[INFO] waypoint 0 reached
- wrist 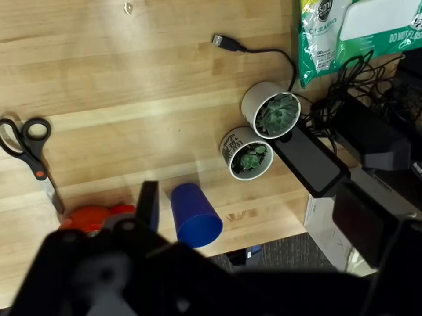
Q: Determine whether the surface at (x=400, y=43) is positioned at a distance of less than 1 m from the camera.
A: yes
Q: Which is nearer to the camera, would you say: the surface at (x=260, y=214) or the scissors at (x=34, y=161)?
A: the scissors at (x=34, y=161)
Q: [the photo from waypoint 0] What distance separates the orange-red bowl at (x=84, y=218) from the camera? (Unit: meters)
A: 0.519 m
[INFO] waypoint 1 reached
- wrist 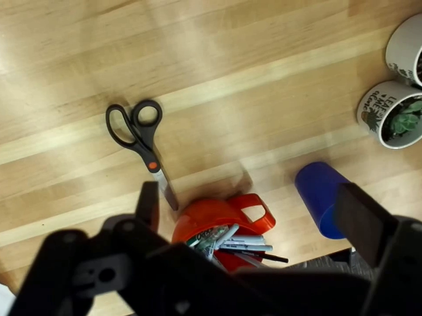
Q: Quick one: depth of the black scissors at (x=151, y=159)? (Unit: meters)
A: 0.432 m
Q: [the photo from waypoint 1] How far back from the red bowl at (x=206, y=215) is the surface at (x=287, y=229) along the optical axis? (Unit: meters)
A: 0.144 m
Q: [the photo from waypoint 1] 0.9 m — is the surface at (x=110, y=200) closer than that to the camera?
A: yes
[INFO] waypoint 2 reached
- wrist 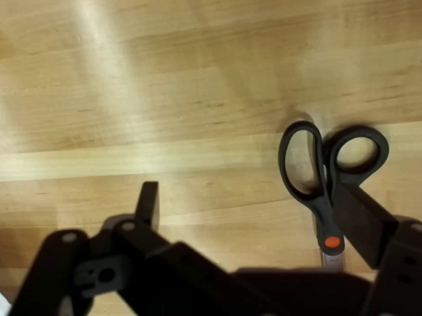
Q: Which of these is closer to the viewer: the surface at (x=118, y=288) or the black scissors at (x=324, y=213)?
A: the surface at (x=118, y=288)
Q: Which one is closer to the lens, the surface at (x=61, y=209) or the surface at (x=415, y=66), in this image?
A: the surface at (x=415, y=66)
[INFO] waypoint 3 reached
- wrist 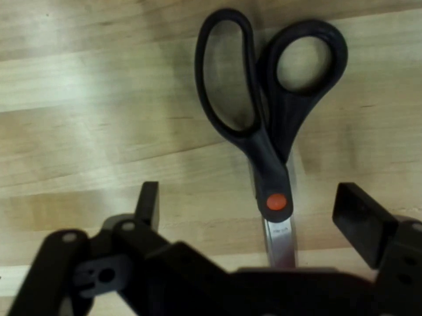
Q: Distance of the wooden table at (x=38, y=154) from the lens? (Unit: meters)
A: 0.183 m
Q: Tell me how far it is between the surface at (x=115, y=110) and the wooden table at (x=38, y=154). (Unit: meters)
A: 0.055 m
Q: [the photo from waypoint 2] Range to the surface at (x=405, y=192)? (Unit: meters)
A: 0.248 m
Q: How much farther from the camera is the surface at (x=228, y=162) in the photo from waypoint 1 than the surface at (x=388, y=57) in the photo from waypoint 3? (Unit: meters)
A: 0.313 m
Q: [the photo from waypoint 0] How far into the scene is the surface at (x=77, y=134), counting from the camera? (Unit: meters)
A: 0.477 m
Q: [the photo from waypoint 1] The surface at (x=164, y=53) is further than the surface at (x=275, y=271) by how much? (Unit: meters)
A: 0.275 m
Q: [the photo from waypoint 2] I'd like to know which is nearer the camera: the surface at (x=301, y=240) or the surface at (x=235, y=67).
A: the surface at (x=235, y=67)
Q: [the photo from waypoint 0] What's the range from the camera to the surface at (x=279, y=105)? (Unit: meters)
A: 0.507 m
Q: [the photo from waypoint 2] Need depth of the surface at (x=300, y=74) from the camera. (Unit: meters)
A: 0.219 m
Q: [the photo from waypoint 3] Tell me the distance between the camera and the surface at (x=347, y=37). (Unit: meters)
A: 0.161 m
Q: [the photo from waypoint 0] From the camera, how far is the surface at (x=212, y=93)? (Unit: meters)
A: 0.516 m
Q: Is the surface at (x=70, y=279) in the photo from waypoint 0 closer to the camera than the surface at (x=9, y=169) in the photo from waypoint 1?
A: yes
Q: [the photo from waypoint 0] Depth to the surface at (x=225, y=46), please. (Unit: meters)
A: 0.470 m
